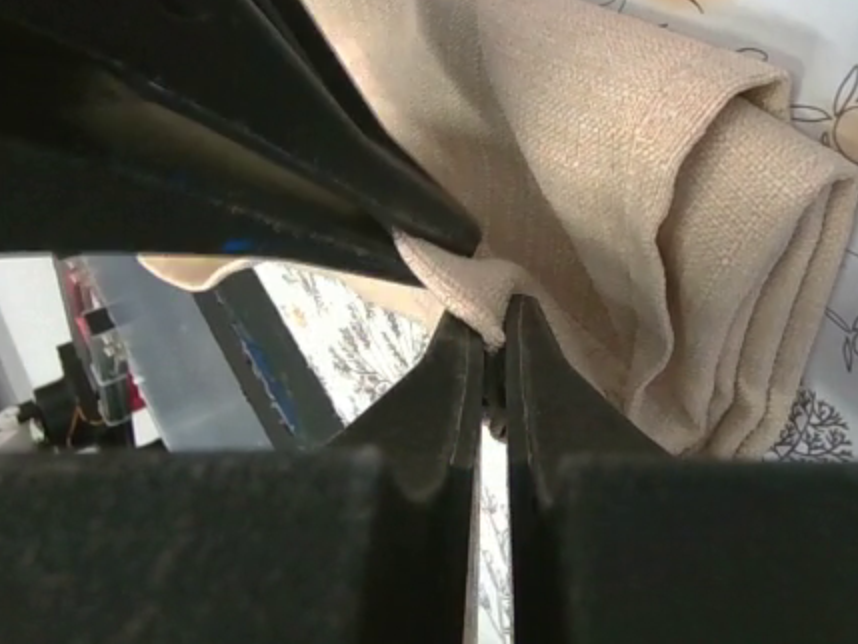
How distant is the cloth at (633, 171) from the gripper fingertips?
40 mm
